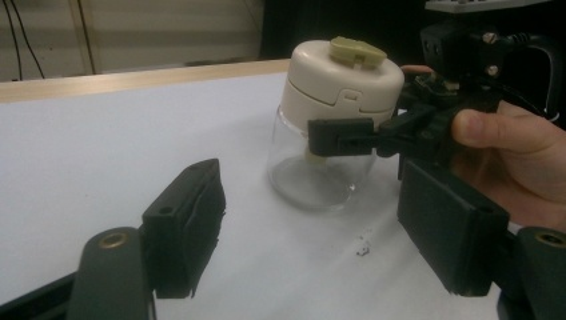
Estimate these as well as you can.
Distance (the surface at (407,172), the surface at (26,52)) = 1.477 m.
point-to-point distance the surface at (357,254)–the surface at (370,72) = 0.127 m.
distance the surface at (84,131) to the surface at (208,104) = 0.129 m.
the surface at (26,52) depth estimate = 1.089 m.
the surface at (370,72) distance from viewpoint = 0.176 m.
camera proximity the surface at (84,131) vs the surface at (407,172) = The surface at (407,172).
